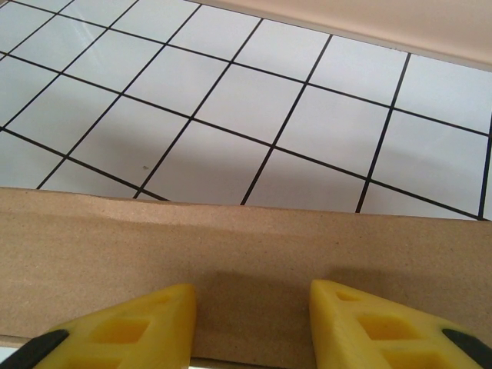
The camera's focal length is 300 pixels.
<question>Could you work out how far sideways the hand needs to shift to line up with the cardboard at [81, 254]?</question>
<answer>Roughly 5.8 centimetres left for the cardboard at [81, 254].</answer>
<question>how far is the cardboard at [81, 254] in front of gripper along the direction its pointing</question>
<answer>It's 1.4 centimetres.</answer>
